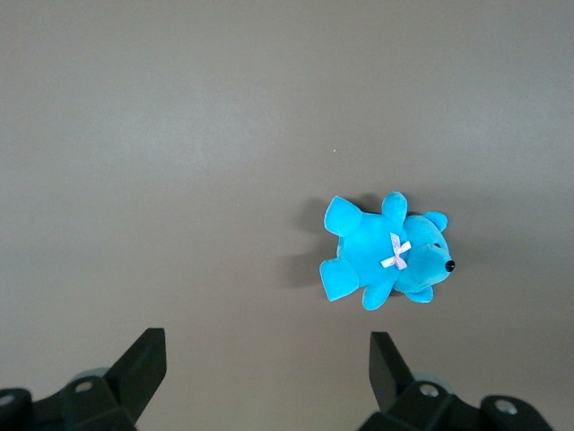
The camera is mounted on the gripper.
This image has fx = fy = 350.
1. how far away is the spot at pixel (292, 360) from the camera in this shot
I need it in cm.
58.3 cm
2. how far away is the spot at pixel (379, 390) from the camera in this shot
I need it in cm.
12.6 cm
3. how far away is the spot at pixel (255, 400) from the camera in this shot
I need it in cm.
60.0 cm
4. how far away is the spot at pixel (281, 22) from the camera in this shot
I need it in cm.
49.3 cm
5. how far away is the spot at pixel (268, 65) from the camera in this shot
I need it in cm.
50.4 cm
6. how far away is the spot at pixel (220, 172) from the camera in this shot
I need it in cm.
53.4 cm
